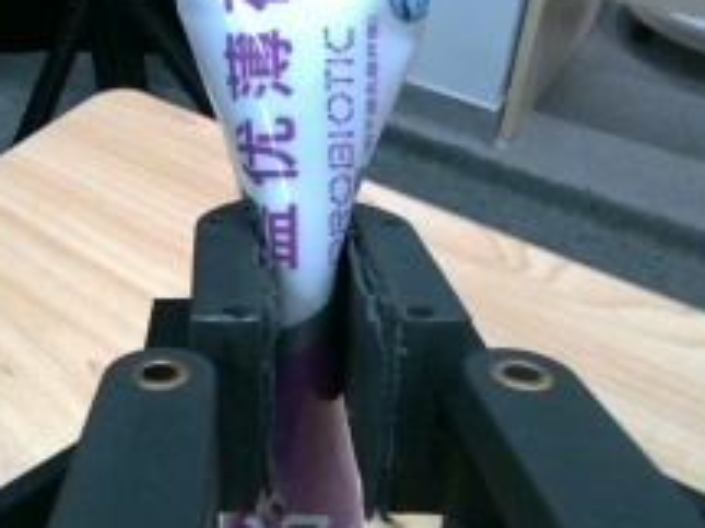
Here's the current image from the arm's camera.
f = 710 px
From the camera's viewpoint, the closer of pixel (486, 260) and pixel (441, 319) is pixel (441, 319).
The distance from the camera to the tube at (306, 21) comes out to 7.7 cm.
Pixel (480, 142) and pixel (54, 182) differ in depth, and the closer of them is pixel (54, 182).
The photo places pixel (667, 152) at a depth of 145.3 cm.
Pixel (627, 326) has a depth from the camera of 34.9 cm.
